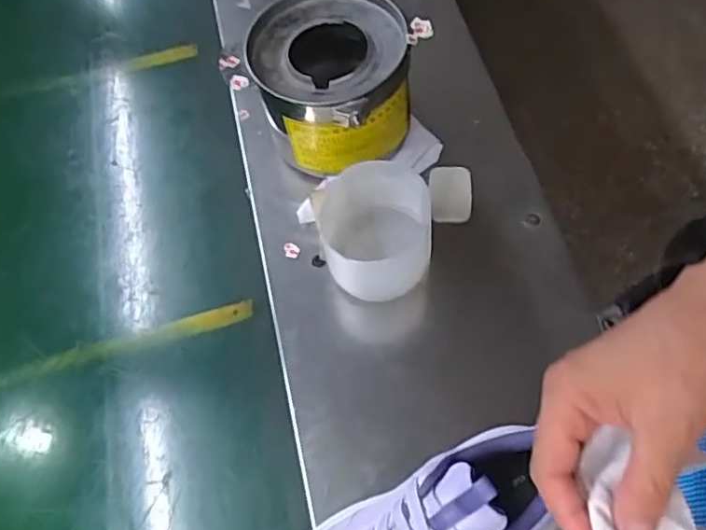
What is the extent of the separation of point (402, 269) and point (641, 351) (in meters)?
0.26

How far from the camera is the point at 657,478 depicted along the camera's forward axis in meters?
0.26

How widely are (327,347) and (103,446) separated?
0.21m

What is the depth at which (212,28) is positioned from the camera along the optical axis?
0.73 m

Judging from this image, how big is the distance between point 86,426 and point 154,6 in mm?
539

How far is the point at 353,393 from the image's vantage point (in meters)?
0.53

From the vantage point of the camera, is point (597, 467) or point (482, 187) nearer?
point (597, 467)

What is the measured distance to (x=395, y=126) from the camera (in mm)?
583

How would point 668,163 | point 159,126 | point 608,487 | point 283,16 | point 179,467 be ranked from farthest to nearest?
point 668,163, point 159,126, point 283,16, point 179,467, point 608,487

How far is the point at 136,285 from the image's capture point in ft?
2.06

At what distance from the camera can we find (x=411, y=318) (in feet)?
1.83

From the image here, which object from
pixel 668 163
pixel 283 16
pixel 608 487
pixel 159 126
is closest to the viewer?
pixel 608 487

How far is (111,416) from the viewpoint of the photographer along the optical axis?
56.4cm

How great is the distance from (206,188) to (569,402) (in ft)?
1.56

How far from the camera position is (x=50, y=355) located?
24.01 inches

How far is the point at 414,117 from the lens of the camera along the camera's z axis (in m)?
0.64

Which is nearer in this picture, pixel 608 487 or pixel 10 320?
pixel 608 487

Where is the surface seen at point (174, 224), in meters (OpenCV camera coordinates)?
(-0.179, -0.041, 0.653)

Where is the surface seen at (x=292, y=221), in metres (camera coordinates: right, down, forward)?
(-0.057, -0.041, 0.606)

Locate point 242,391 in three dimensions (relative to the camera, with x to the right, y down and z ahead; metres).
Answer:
(-0.097, 0.111, 0.568)

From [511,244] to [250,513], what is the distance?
318 millimetres

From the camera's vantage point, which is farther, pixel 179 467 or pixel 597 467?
pixel 179 467

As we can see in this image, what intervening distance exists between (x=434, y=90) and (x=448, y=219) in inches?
5.54
